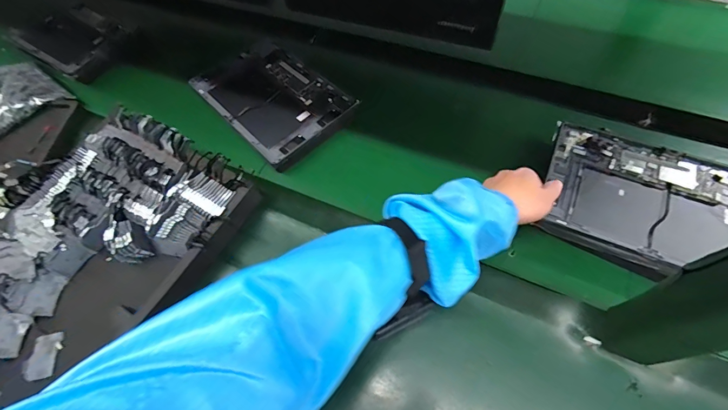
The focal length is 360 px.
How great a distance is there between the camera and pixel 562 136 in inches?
19.53

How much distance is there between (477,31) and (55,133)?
0.682 metres

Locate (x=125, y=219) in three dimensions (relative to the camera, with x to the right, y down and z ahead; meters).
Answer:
(-0.305, 0.018, 0.460)

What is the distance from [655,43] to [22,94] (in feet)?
3.763

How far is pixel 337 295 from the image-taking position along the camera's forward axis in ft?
0.862

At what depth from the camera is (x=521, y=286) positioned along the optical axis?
0.419 metres

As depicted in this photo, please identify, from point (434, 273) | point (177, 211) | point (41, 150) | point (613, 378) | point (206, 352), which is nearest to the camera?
point (206, 352)

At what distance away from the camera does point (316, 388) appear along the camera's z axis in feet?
0.903

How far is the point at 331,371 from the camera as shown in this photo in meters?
0.278

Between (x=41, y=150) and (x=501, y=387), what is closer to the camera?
(x=501, y=387)

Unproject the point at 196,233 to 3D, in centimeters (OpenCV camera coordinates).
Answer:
(-20.9, 3.5, 44.7)

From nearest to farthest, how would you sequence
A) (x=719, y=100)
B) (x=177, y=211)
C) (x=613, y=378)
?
(x=613, y=378) < (x=177, y=211) < (x=719, y=100)

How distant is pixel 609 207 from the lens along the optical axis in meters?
0.439

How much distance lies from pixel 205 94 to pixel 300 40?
201mm

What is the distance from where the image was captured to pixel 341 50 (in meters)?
0.733

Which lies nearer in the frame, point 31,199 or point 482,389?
point 482,389

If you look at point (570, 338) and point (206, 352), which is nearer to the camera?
point (206, 352)

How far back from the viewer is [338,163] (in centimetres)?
58.4

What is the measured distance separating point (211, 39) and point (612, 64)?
3.295 feet

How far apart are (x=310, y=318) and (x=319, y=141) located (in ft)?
1.132

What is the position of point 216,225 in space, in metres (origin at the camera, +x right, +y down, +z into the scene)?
(-0.184, 0.025, 0.449)

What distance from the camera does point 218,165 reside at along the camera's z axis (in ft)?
1.586

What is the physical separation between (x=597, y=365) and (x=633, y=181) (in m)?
0.235
